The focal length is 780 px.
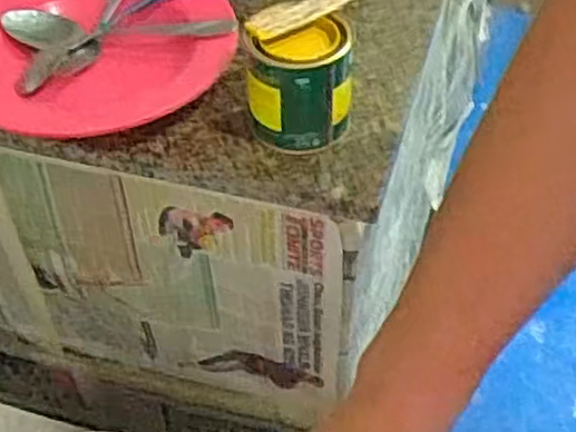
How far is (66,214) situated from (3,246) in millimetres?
116

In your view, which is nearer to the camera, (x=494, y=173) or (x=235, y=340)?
(x=494, y=173)

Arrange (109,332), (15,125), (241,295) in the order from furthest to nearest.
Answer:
(109,332) > (241,295) > (15,125)

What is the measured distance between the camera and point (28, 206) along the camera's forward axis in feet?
2.194

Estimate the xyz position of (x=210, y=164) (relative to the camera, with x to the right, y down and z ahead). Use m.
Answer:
(-0.055, -0.036, 0.544)

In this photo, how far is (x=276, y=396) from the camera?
2.603 feet

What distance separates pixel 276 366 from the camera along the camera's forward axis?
0.737m

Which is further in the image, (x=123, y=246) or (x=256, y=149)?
(x=123, y=246)

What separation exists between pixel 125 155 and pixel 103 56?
0.382 ft

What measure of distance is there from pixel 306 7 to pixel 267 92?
0.232ft

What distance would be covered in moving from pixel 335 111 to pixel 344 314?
0.205 m

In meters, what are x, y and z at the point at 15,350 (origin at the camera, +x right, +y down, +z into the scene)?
(-0.311, 0.153, 0.882)

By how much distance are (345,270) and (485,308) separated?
23.3cm

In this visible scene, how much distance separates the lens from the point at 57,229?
26.59 inches

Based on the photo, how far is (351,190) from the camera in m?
0.526

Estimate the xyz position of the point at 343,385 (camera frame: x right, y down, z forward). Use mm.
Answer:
(53, 161, 744)

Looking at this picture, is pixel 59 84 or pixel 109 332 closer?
pixel 59 84

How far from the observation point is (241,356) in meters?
0.746

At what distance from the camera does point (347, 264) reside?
23.88 inches

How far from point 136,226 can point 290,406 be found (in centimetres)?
26.9

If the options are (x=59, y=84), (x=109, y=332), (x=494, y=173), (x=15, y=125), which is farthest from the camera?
(x=109, y=332)

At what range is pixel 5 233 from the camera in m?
0.717

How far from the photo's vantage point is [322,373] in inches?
28.81
